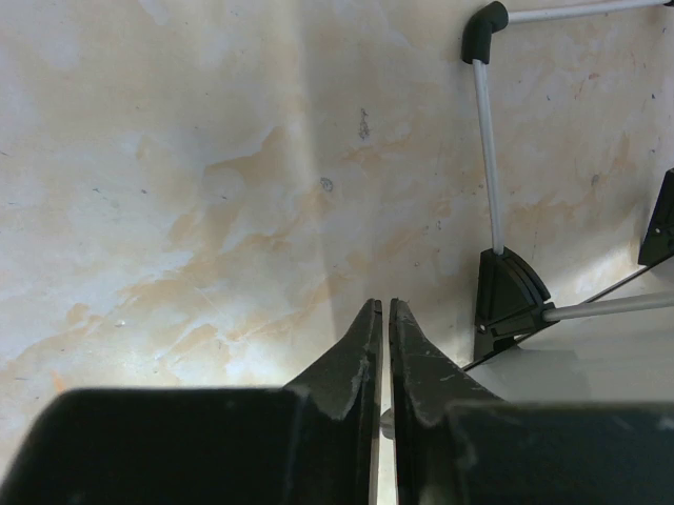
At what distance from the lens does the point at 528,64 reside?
19.5cm

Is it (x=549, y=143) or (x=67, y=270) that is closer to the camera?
(x=67, y=270)

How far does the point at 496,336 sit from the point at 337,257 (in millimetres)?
97

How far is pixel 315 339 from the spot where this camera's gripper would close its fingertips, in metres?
0.045

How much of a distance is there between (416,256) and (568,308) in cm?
8.3

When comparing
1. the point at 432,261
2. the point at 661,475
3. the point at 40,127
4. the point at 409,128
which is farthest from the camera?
the point at 432,261

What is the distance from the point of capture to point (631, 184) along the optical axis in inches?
10.25

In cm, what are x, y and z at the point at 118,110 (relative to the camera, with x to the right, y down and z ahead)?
(-5.9, -3.9, 13.1)

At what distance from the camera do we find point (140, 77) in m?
0.131

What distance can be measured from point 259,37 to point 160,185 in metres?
0.054

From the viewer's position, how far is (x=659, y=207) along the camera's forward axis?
27.3cm

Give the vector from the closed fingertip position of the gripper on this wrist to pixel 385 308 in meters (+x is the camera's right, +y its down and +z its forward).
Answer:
(0.005, 0.005, 0.047)

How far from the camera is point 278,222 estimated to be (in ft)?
0.530

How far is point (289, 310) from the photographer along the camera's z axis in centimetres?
17.4

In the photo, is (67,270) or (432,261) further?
(432,261)

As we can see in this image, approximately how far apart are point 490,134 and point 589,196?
9.2 centimetres

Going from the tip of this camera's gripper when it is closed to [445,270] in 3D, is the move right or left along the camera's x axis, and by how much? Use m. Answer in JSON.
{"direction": "right", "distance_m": 0.034}

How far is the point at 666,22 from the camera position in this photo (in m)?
0.233

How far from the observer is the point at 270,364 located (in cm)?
17.7

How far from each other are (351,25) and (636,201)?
0.728ft

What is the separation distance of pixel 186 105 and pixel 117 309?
0.065 metres

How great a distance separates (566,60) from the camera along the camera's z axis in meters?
0.205

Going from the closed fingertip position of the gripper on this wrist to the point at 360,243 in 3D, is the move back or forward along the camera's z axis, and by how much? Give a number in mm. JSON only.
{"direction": "forward", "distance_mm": 32}

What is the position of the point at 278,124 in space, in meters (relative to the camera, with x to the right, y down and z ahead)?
(-0.019, -0.042, 0.152)

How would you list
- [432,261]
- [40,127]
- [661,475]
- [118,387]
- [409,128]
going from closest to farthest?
[661,475] < [40,127] < [118,387] < [409,128] < [432,261]

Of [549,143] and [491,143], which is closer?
[491,143]

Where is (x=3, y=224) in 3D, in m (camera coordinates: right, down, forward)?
(-0.086, -0.007, 0.127)
